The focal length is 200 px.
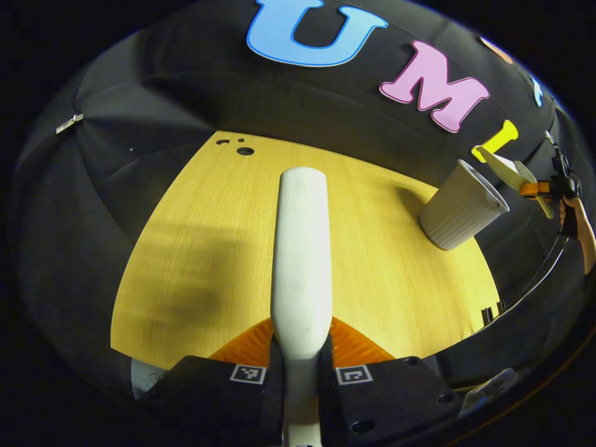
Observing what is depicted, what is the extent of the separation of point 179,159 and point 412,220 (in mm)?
757

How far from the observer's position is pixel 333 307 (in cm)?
29.8

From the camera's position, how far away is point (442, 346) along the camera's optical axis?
0.890ft

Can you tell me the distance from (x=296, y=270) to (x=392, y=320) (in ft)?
1.035

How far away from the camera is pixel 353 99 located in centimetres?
43.0

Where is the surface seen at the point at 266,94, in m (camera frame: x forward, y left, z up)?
(0.434, 0.088, 0.403)

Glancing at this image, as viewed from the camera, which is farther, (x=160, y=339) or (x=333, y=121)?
(x=333, y=121)

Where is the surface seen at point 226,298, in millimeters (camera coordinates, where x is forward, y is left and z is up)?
(261, 107, -125)

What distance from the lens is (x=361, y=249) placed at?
39.8 centimetres

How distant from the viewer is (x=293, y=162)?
1.792 ft

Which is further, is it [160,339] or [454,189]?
[454,189]

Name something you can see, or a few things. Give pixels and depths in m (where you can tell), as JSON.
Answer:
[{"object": "white broom", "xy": [303, 248], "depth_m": 0.114}, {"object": "dustpan", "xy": [506, 169]}, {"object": "wooden desktop", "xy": [200, 248], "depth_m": 0.302}, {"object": "ribbed bin", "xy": [460, 207], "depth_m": 0.379}]

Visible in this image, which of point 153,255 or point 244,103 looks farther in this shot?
point 244,103

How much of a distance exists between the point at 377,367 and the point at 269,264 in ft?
0.898

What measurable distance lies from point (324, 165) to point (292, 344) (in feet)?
1.863

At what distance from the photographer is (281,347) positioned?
0.091m

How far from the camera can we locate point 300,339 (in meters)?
0.090

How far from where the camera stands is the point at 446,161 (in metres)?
0.571
